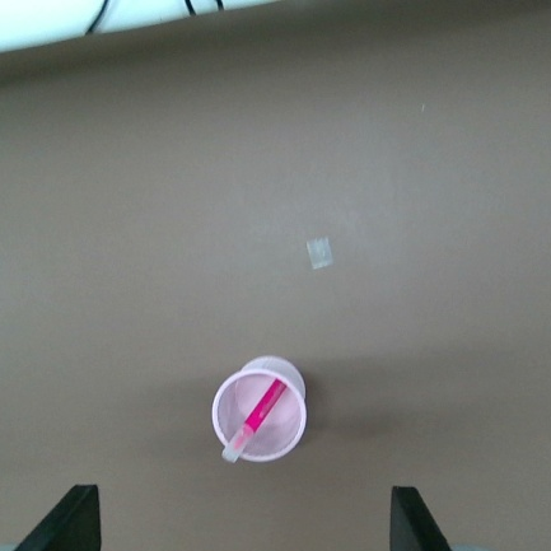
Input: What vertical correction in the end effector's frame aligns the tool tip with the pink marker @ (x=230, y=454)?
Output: 4.1 inches down
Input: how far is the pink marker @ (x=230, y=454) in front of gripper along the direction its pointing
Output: 12.0 inches
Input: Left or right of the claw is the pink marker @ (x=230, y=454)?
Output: Left
